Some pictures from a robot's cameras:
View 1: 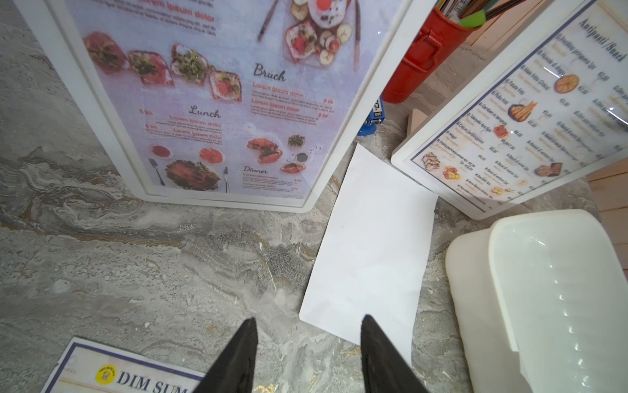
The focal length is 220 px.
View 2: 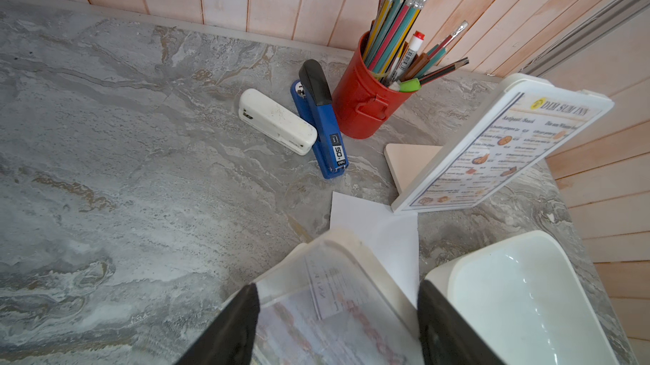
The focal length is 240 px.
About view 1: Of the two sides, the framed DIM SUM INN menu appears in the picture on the right.
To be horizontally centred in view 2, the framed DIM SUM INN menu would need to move left.
